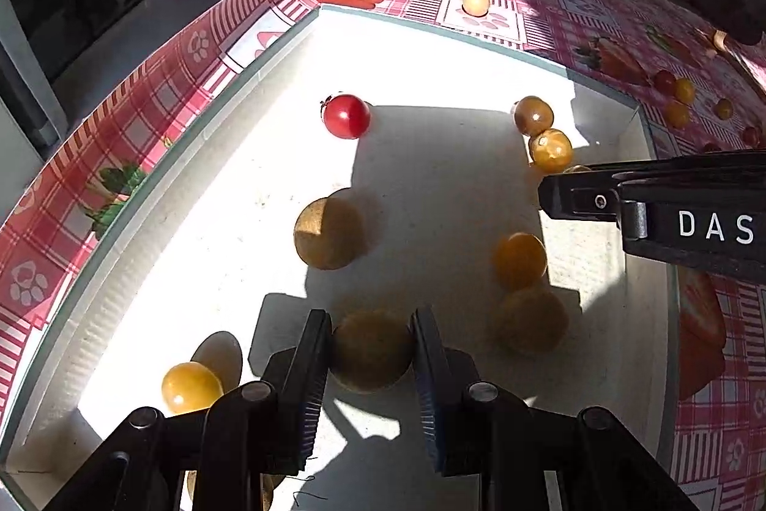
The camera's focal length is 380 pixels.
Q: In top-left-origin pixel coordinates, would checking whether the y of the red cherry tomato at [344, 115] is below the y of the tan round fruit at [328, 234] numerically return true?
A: yes
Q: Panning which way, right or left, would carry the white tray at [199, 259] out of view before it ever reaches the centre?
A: right
